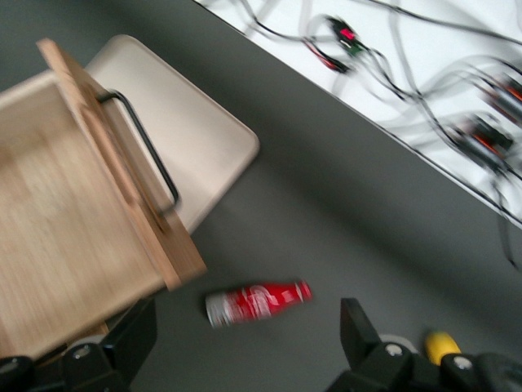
- From the camera's view, compared with the red bottle at (257, 302), is the drawer at (65, 244) right or left? Return JSON.
- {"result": "left"}
- Is the red bottle at (257, 302) too wide to fit between gripper fingers opened all the way to 5 in? Return JSON.
- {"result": false}
- The drawer at (65, 244) is fixed in place. Closer to the camera or farther from it: which way does the red bottle at (257, 302) have to go to reach it? Return JSON.
- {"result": "closer"}
